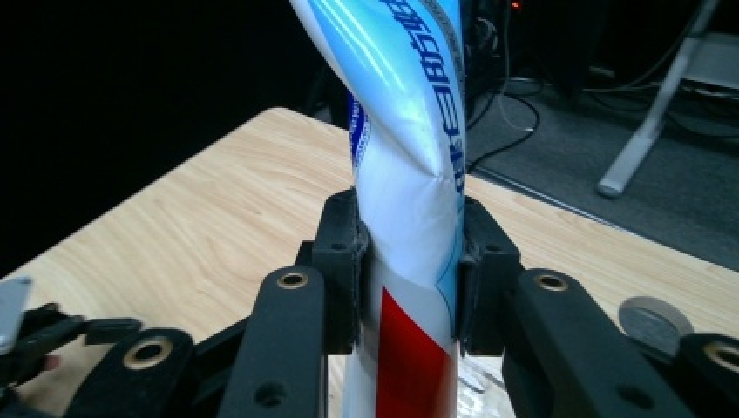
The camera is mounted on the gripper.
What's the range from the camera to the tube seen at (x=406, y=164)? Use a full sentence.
From the viewpoint of this photo, the tube seen at (x=406, y=164) is 75 mm away.
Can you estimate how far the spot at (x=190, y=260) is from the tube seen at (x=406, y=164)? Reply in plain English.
Straight-line distance, the tube seen at (x=406, y=164) to the spot at (x=190, y=260): 378 mm.
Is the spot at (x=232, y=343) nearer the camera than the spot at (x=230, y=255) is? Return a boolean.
True
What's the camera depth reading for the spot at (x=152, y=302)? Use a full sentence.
Judging by eye, the spot at (x=152, y=302) is 363 mm from the camera.
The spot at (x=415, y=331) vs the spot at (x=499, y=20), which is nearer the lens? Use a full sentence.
The nearer to the camera, of the spot at (x=415, y=331) and the spot at (x=499, y=20), is the spot at (x=415, y=331).
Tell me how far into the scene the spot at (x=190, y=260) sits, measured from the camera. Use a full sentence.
In this image, the depth of the spot at (x=190, y=260) is roughly 394 mm.
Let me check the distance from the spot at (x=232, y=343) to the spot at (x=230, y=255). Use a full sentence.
The vector from the spot at (x=232, y=343) to the spot at (x=230, y=255) has a length of 347 mm.
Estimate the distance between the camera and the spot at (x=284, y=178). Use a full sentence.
The spot at (x=284, y=178) lies at roughly 469 mm from the camera.
